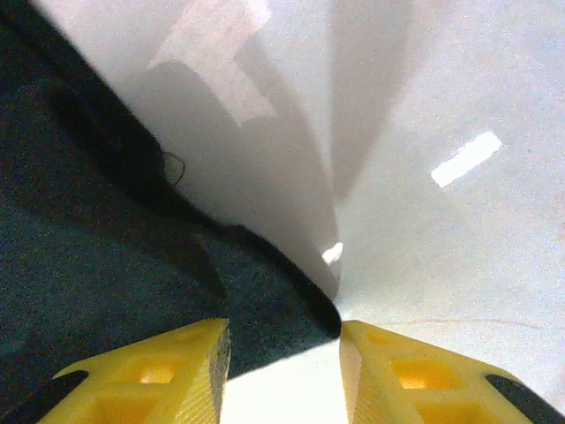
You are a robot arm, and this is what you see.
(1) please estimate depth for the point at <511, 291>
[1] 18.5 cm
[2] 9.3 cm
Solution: [2] 9.3 cm
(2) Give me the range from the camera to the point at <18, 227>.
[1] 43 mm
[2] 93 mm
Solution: [2] 93 mm
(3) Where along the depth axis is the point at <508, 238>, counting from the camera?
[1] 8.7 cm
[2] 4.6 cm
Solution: [1] 8.7 cm
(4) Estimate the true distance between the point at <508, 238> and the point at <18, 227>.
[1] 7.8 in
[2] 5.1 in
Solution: [2] 5.1 in
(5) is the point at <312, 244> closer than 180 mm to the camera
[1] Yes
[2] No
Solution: [1] Yes
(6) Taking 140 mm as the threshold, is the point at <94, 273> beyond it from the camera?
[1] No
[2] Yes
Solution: [1] No
